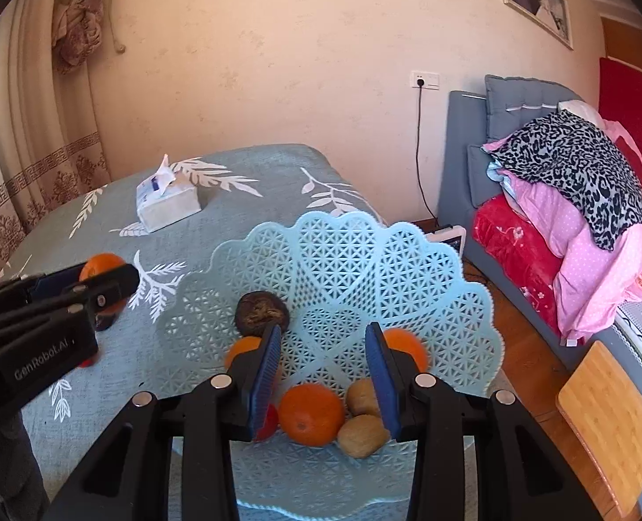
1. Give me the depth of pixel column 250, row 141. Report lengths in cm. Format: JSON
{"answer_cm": 107.3}
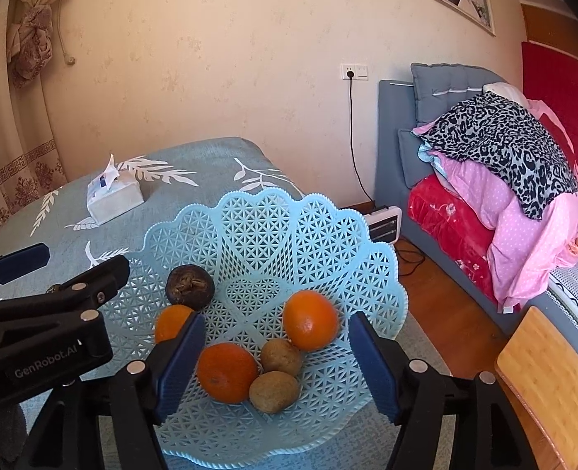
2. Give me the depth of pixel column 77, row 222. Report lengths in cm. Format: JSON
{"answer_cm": 34.9}
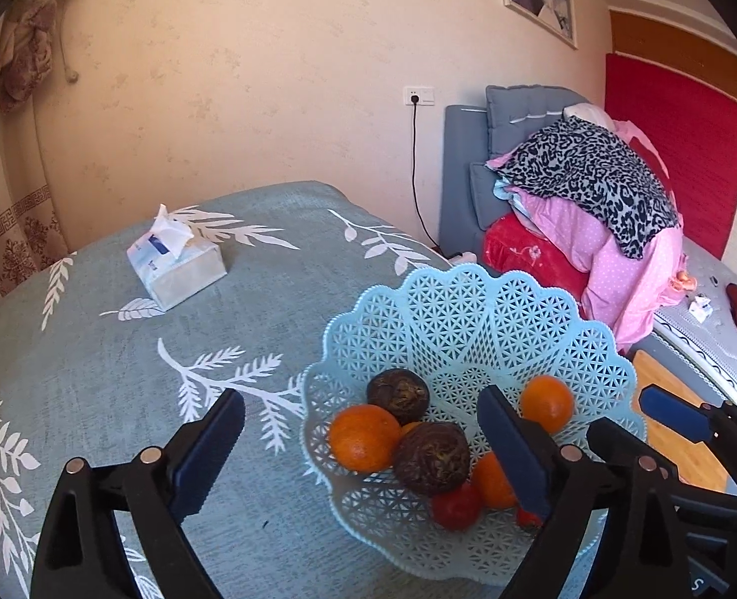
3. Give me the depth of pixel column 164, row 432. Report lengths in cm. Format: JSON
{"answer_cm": 18.2}
